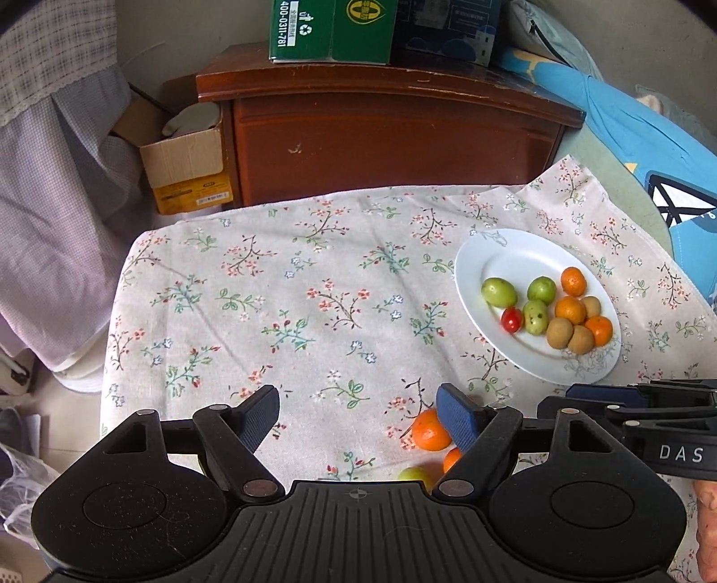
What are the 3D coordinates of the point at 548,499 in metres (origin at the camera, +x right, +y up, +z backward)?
(0.038, -0.038, -0.052)

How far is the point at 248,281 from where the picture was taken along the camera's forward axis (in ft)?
0.981

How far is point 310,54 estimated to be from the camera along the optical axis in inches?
9.57

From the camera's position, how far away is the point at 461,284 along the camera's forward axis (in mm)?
301

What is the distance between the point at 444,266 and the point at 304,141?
0.200 meters

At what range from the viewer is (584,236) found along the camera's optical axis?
39.6 cm

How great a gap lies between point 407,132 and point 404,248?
140mm

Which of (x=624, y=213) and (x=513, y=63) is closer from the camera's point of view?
(x=624, y=213)

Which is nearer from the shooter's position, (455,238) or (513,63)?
(455,238)

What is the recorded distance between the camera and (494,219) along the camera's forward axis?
0.404 m

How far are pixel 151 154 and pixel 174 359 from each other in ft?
1.095

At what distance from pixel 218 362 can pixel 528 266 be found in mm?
333

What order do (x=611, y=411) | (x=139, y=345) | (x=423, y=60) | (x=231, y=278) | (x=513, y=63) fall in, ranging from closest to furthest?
(x=611, y=411) < (x=139, y=345) < (x=231, y=278) < (x=423, y=60) < (x=513, y=63)

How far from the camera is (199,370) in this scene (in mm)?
235

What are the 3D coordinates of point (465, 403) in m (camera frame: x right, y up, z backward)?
(0.039, -0.034, -0.115)

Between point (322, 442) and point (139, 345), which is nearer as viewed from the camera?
point (322, 442)

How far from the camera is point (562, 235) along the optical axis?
40.9cm

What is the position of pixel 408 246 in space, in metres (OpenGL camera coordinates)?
(0.052, 0.067, -0.349)

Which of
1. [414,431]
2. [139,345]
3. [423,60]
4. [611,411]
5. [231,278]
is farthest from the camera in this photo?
[423,60]

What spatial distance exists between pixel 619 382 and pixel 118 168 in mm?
666

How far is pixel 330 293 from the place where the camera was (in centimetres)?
30.0

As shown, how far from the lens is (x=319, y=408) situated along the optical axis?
23.1 cm

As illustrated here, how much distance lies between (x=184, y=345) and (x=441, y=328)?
0.719 feet
